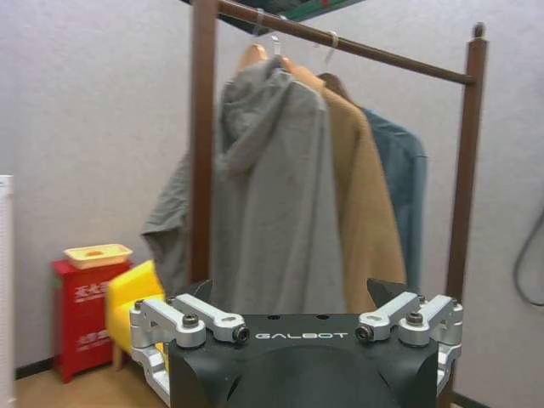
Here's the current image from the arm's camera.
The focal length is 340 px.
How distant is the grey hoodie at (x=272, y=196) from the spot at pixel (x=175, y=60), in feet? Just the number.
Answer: 6.5
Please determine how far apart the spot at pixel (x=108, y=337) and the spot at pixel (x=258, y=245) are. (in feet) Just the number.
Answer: 5.5
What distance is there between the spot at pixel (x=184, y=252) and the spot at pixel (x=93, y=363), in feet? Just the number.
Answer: 4.8
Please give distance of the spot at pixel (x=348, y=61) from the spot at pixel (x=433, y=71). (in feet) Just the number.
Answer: 4.6
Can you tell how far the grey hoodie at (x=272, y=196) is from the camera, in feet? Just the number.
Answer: 1.7
